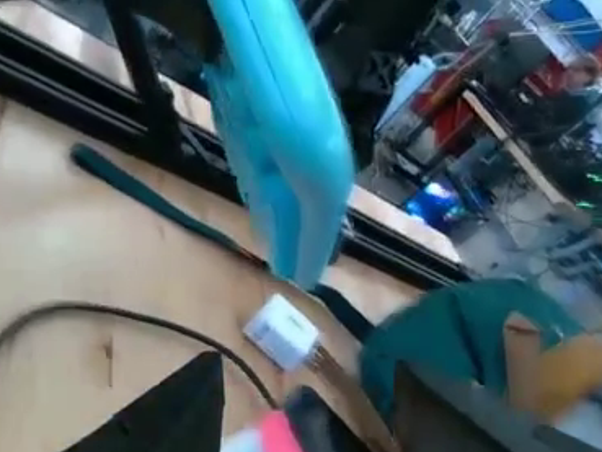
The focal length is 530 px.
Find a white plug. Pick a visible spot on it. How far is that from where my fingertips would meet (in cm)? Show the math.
Where the fingertips would meet: pixel (310, 374), depth ~ 10.9 cm
White plug: pixel (283, 330), depth ~ 36.5 cm
Forward = object depth - fingertip depth = 36.5 - 10.9 = 25.6 cm
Right of the fingertips ~ 0.6 cm
Down from the fingertips ~ 1.3 cm
Straight-line distance = sqrt(forward**2 + right**2 + down**2) = sqrt(25.6**2 + 0.6**2 + 1.3**2) = 25.6 cm
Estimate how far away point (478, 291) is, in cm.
43.8
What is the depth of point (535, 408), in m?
0.38
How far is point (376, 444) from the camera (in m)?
0.37
